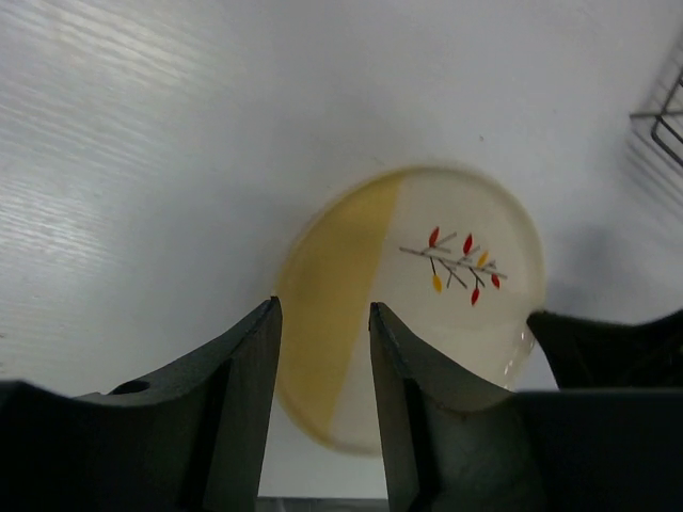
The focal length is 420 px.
Estimate the true distance between the yellow-and-cream plate at x=448, y=309 and the surface at x=33, y=118.
About 27 cm.
Estimate the true distance between the surface at x=332, y=130 and the surface at x=300, y=32.
About 5 cm.
Estimate the true distance between the surface at x=523, y=206 and the surface at x=138, y=385.
About 29 cm.
